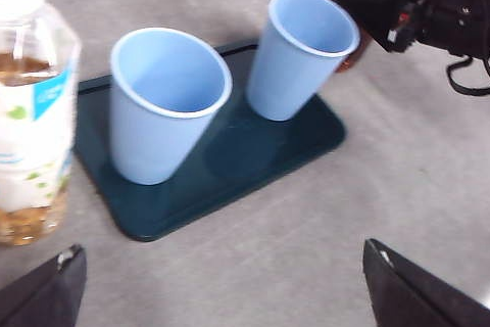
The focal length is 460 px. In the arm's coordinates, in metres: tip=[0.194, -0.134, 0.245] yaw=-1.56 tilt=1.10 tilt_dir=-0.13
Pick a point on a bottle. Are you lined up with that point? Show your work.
Bottle: pixel (4, 49)
Spot straight below the gripper: below the picture
Error right in the picture ≈ -0.090 m
Error up in the picture ≈ 0.105 m
Picture right, in the arm's axes = (cos(yaw), sin(yaw)) = (cos(-1.56), sin(-1.56)) = (0.011, -1.000)
Picture up, in the arm's axes = (-sin(yaw), cos(yaw)) = (1.000, 0.011)
Move = error right · picture right + error up · picture up = -0.090 · (0.011, -1.000) + 0.105 · (1.000, 0.011) = (0.104, 0.091) m
New position = tip + move = (0.194, -0.134) + (0.104, 0.091) = (0.298, -0.043) m
Length of the move = √(0.104² + 0.091²) = 0.138 m
Lined up (within 0.02 m)? 0.138 ≥ 0.02, so no
